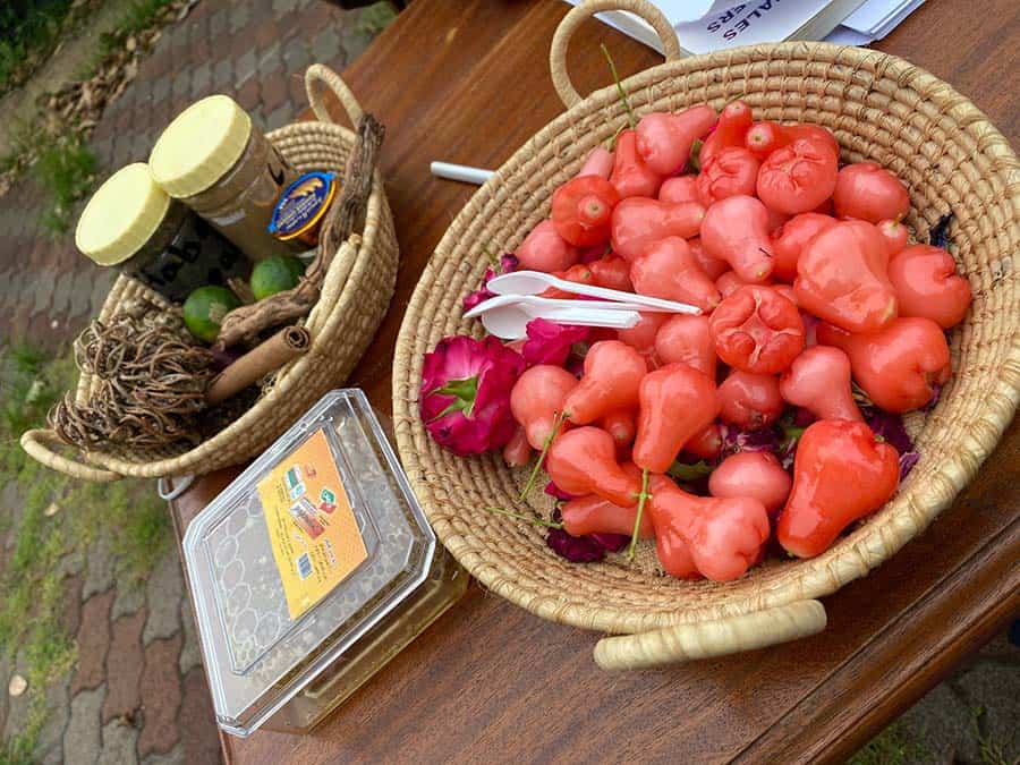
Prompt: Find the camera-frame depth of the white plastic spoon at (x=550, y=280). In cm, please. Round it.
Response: ~76cm

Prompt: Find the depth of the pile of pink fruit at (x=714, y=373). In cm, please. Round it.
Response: ~71cm

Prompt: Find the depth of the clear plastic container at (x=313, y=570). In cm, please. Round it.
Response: ~77cm

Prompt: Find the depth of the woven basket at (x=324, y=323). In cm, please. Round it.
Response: ~83cm

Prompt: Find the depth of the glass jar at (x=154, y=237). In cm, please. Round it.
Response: ~87cm

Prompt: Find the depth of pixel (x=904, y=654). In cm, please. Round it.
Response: ~64cm

